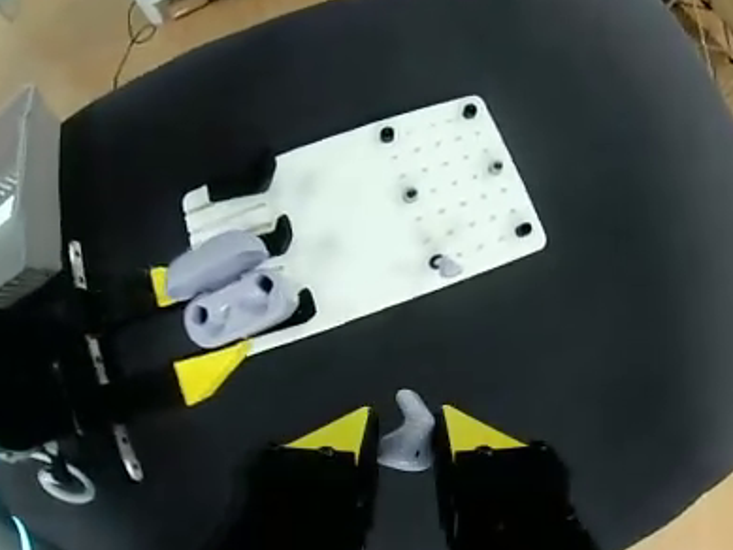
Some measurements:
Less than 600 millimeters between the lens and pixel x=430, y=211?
Yes
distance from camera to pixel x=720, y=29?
1126 millimeters
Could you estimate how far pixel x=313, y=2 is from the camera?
1261 millimeters
